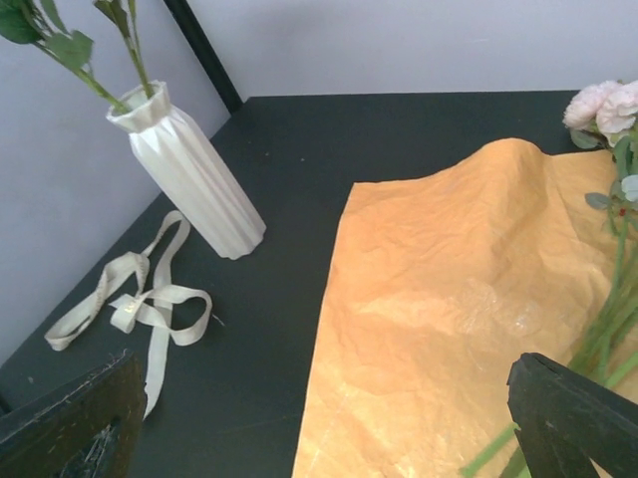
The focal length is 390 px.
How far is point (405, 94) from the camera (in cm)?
66.8
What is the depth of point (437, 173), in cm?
51.4
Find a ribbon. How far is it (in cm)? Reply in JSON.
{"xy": [132, 309], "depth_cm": 52.2}
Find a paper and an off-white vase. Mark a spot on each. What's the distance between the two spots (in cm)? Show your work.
Paper: pixel (471, 266), depth ≈ 38.4 cm
Off-white vase: pixel (169, 143), depth ≈ 42.1 cm
Offset across the image ≈ 33.7 cm
Depth offset = 42.1 − 38.4 = 3.7 cm
Distance = √(offset across the image² + depth offset²) = √(33.7² + 3.7²) = 33.9 cm
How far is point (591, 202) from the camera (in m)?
0.408
